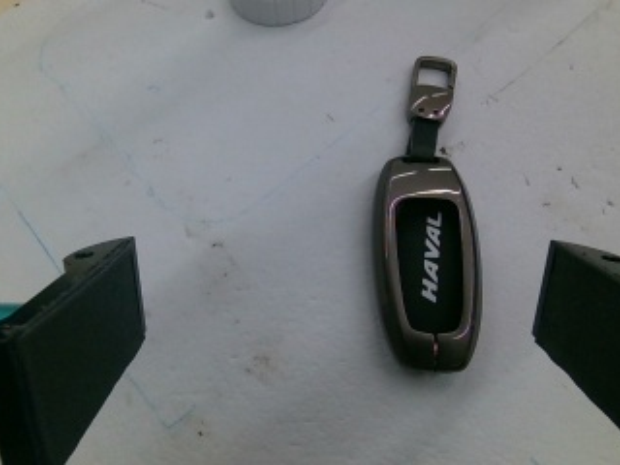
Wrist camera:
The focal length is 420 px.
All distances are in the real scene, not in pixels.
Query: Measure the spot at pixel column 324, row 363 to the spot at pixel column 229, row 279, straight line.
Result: 53 millimeters
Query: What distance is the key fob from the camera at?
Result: 162 millimeters
